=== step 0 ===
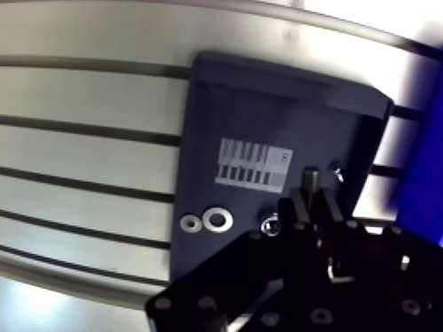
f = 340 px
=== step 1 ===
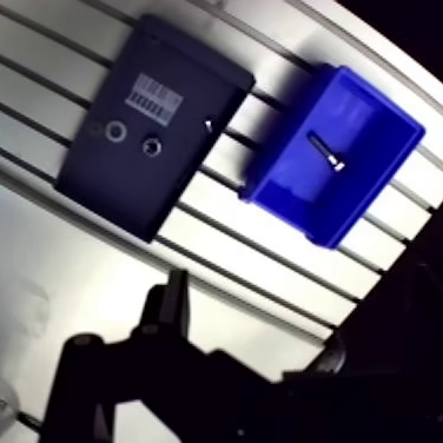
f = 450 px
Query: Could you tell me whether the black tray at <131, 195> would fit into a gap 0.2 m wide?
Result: yes
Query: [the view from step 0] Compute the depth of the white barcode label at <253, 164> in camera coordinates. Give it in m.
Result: 0.241 m
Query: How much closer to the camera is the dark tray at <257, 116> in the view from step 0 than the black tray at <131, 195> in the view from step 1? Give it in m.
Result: 0.268 m
